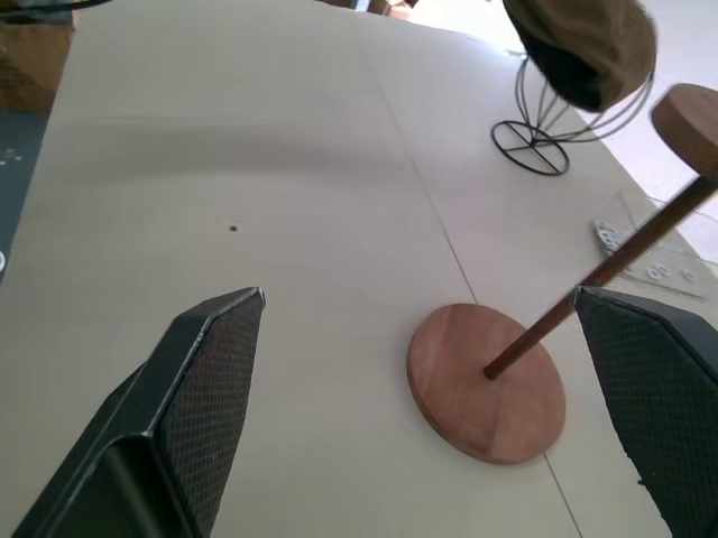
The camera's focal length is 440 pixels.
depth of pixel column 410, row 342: 14.7 inches
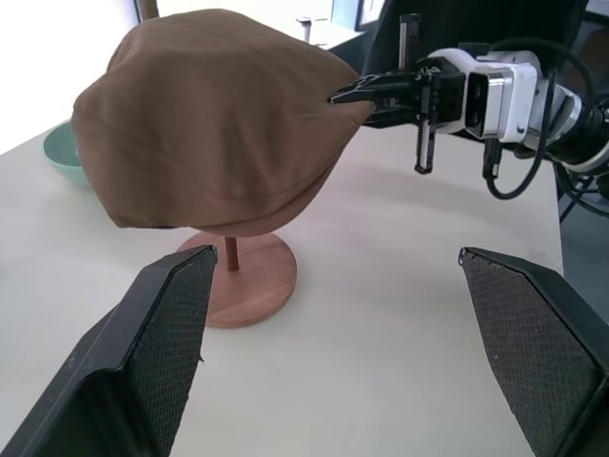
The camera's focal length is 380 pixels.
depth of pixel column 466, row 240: 18.5 inches
